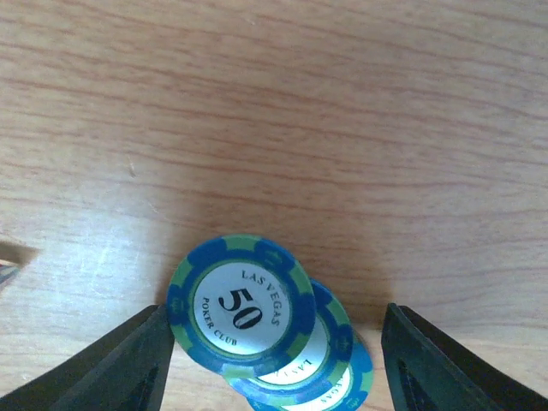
The span of the blue disc at [242, 304] from edge to edge is 3.9 cm.
